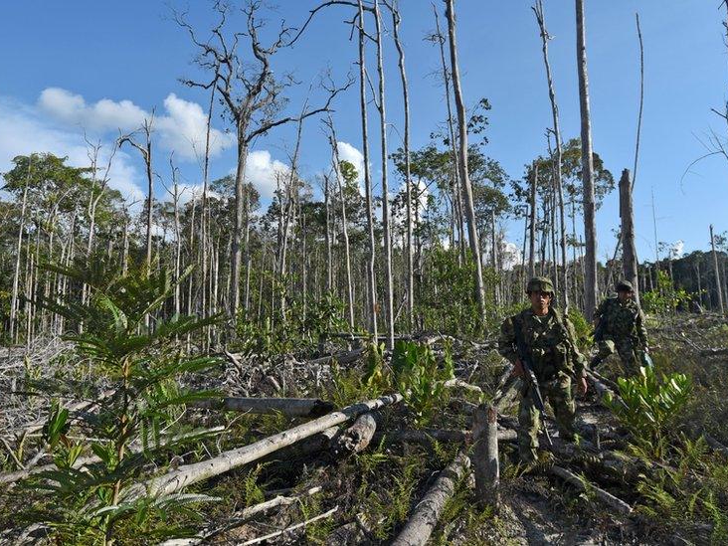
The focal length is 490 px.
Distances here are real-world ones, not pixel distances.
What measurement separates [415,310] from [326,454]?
8.22 m

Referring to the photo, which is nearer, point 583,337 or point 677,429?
point 677,429

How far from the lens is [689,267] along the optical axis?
1861 inches

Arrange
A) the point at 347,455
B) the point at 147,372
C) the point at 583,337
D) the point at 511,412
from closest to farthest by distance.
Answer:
the point at 147,372 < the point at 347,455 < the point at 511,412 < the point at 583,337

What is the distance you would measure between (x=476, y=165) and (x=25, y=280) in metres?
24.7

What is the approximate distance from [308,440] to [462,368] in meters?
3.56

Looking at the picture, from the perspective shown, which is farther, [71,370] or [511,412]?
[71,370]

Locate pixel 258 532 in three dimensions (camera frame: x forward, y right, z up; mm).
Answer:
(3218, -699, -1715)

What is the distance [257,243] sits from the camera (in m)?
35.3

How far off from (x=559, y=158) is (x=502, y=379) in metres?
12.5

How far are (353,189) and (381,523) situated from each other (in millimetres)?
23811

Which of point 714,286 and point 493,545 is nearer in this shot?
point 493,545

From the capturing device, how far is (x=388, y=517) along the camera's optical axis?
3333mm

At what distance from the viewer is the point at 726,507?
3383 millimetres

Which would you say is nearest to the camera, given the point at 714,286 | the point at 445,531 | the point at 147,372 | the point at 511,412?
the point at 147,372

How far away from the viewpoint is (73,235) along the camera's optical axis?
21.3m

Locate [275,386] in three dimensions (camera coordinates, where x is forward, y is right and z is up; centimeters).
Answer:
(653, -118, -152)

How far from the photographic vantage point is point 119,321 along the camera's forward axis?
2.00 m

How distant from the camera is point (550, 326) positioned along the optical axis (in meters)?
4.57

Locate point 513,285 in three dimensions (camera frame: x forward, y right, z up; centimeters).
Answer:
(3226, 992, -86)

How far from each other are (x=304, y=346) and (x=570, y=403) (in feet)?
20.3

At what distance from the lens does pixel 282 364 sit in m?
7.60

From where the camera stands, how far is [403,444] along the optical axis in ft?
14.5
